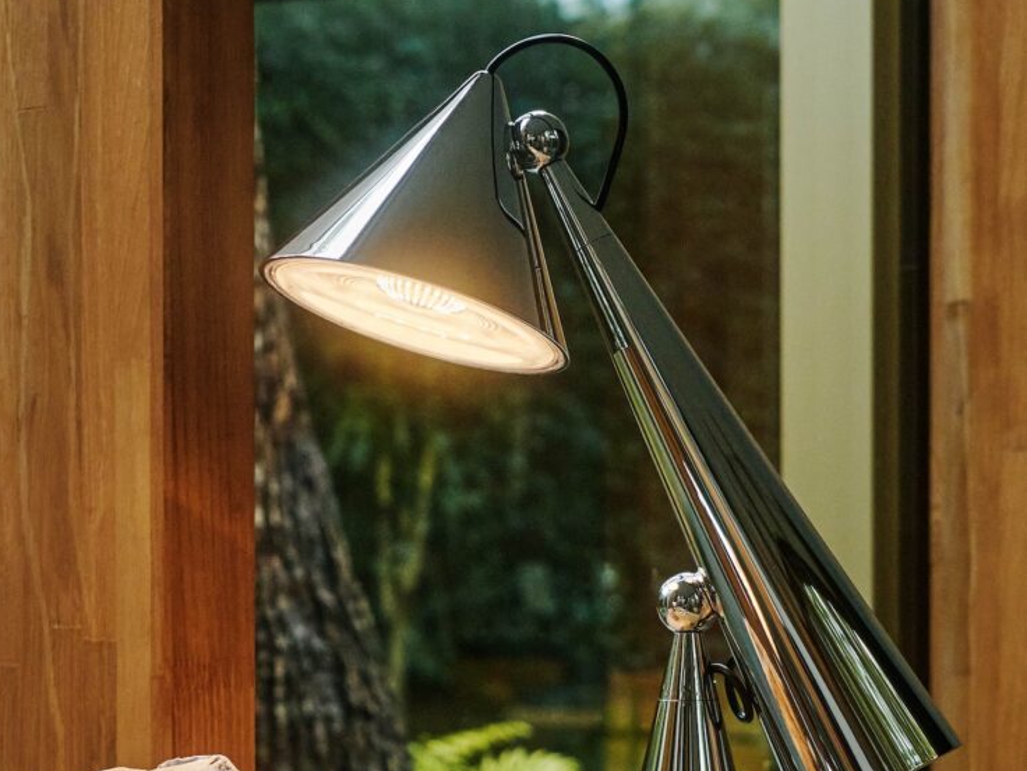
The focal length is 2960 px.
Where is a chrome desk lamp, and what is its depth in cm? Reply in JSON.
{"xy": [748, 580], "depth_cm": 155.4}
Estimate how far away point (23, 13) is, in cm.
190.4
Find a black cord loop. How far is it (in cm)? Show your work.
Location: (610, 76)
Opposite edges: (539, 32), (621, 154)
Span in the image = sqrt((621 - 539)^2 + (154 - 32)^2) = 147 px
True span ≈ 7.8 cm
Distance from the camera = focal length * true span / span in the image = 2960 * 7.8 / 147 = 157.1 cm
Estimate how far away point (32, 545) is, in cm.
189.1
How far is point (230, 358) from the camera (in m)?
1.846
